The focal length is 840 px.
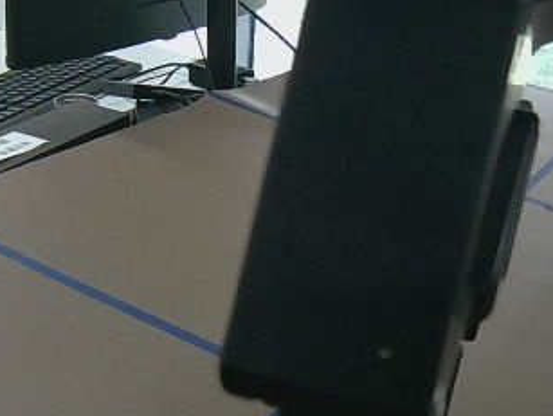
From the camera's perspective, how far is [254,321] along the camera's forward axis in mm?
115

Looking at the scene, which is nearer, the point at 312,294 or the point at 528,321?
the point at 312,294

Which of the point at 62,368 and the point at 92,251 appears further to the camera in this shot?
the point at 92,251

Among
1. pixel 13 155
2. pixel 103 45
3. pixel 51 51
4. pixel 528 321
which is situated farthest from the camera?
pixel 103 45

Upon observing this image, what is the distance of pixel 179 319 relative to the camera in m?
0.603

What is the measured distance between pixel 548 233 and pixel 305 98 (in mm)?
697

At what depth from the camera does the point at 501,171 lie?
0.146 meters

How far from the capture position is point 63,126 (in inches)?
40.04

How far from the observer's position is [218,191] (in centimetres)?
80.0

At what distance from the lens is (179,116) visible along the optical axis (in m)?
0.973

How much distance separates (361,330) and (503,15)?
0.154 feet

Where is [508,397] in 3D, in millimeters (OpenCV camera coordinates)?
(155, 126, 542)

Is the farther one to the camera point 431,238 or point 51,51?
point 51,51

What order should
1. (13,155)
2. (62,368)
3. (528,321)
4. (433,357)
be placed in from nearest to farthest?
(433,357) → (62,368) → (528,321) → (13,155)

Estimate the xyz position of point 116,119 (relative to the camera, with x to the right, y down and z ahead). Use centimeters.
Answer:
(-19.5, -10.7, 104.9)

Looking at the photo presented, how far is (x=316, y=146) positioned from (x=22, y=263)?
58.1 cm

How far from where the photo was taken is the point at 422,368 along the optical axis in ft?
0.358

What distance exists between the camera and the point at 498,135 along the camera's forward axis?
0.112 metres

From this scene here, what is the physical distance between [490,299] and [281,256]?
0.189ft

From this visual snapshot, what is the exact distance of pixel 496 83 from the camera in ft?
0.367

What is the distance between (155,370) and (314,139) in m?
0.456

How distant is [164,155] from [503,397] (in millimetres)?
458

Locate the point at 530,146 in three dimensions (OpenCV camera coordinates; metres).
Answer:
(0.048, -0.012, 0.156)
